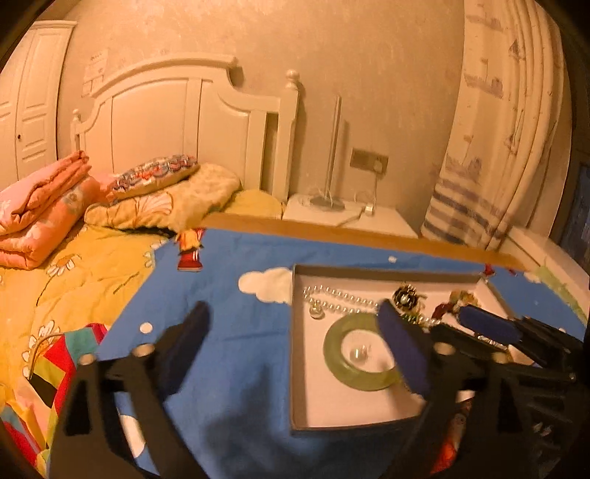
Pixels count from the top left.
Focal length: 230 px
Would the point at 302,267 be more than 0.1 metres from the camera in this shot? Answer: Yep
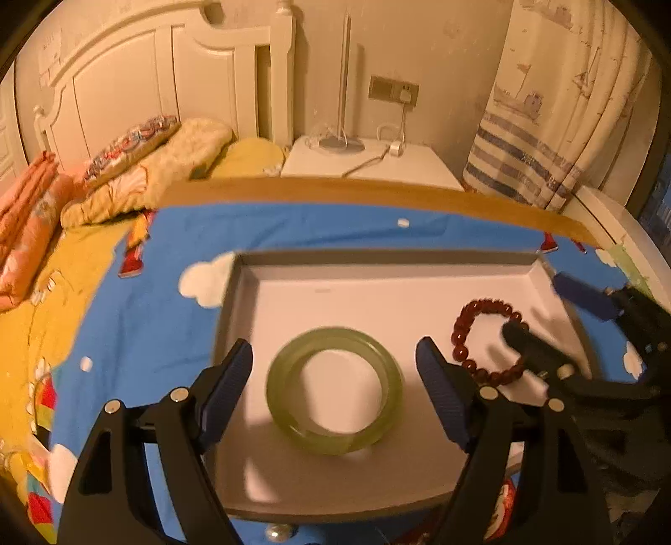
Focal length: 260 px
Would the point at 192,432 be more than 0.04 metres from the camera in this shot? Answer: Yep
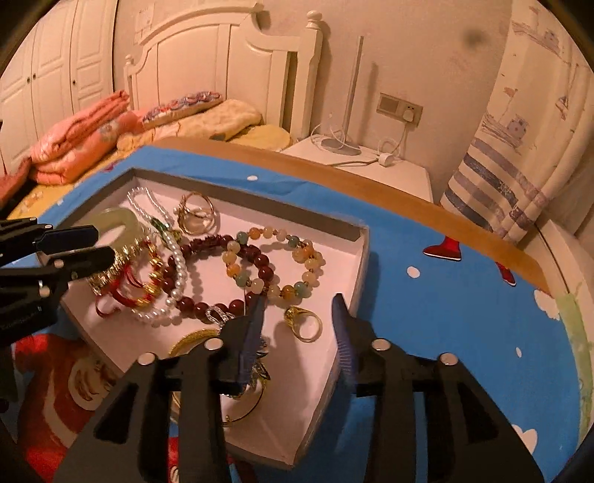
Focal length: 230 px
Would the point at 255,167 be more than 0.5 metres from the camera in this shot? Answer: Nope
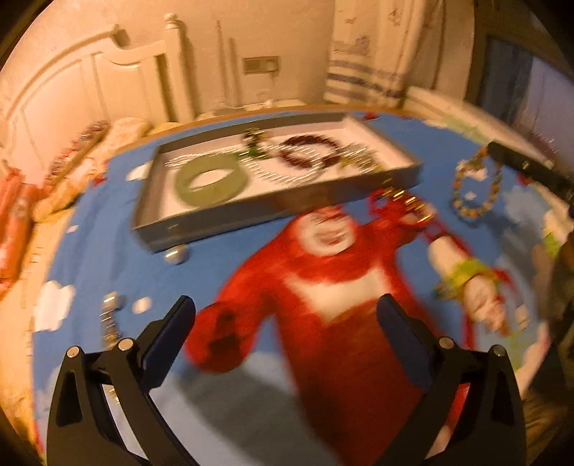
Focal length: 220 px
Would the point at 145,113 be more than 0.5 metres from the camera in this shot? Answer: Yep
